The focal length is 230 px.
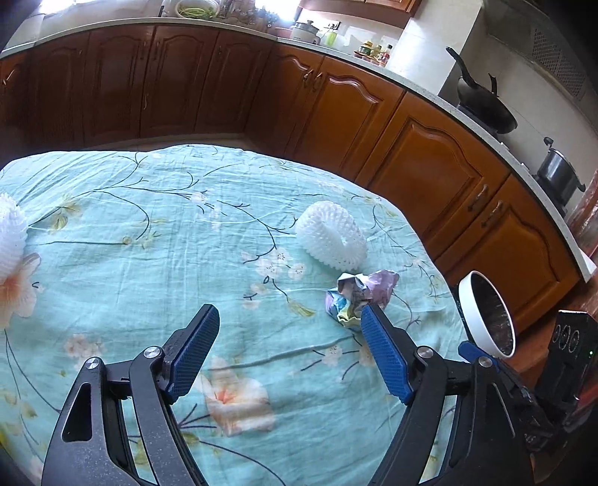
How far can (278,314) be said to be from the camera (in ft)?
0.658

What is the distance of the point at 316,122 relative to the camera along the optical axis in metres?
0.961

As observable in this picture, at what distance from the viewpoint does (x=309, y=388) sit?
161 mm

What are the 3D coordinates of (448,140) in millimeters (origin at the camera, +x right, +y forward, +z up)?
(519, 553, 339)

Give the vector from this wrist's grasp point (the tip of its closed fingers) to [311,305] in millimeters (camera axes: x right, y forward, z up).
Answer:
(24, 88, -23)

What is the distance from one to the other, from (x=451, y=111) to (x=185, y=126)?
4.383 feet

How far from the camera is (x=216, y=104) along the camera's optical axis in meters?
1.153

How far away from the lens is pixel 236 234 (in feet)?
0.798

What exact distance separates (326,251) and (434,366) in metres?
0.181

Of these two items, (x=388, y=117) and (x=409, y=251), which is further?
(x=388, y=117)

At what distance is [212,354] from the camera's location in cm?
15.5

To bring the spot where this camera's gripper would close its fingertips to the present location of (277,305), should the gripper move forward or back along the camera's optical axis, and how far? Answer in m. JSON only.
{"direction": "forward", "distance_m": 0.075}

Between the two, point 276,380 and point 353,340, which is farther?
point 353,340

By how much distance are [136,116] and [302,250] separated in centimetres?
127.6

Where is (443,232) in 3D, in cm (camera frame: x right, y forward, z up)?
(53.2, 65.6, 4.4)

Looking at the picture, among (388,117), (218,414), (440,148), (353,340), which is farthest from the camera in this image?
(388,117)

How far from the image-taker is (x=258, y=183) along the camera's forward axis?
32.1 cm

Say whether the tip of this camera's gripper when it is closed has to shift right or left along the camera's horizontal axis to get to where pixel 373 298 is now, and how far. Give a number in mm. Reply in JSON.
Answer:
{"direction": "right", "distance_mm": 74}

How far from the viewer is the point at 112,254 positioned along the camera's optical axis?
0.171m

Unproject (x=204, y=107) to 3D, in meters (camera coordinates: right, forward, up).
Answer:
(-0.494, 1.125, 0.818)

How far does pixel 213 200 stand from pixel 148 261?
0.383ft

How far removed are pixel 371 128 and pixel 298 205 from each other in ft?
2.195

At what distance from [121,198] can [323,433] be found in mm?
312

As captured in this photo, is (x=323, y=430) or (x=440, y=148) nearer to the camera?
(x=323, y=430)

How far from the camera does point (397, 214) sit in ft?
1.353

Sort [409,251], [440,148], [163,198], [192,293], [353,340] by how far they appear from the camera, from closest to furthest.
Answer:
[192,293] → [353,340] → [163,198] → [409,251] → [440,148]

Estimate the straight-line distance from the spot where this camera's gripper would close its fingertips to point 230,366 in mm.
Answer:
74
